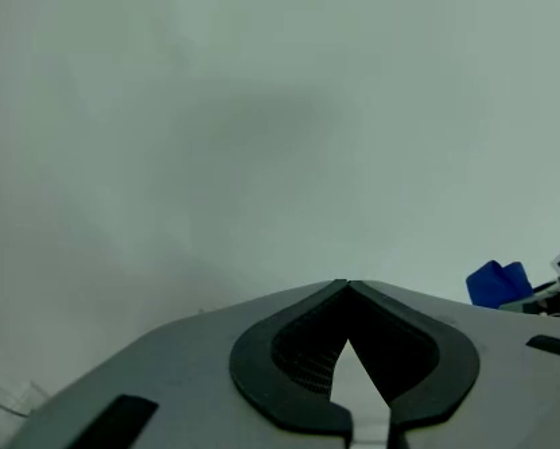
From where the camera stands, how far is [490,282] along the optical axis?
0.676 feet

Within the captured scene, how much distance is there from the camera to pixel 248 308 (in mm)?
94

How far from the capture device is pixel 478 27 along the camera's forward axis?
0.541ft

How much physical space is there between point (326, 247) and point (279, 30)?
21.30 inches

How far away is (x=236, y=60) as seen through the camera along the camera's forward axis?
1.285 ft

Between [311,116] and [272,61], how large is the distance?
0.16 meters

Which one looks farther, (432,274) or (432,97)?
(432,274)

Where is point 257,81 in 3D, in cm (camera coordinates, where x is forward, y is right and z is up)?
(40.1, -6.8, 31.6)

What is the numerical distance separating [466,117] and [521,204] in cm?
31.5

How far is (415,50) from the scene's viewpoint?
10.04 inches

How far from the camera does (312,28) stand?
0.31 metres

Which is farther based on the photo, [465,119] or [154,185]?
[154,185]

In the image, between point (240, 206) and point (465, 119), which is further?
point (240, 206)

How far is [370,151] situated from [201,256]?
0.60 m

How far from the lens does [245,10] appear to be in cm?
33.0

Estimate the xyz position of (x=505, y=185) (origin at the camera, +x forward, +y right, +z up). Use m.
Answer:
(0.300, 0.551, 0.070)

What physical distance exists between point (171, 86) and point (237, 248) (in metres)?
0.45

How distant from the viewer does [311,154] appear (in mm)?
437

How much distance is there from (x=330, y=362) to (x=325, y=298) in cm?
3.9

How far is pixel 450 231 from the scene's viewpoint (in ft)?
1.33

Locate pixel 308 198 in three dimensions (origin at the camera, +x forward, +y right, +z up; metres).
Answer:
(0.487, 0.068, 0.061)
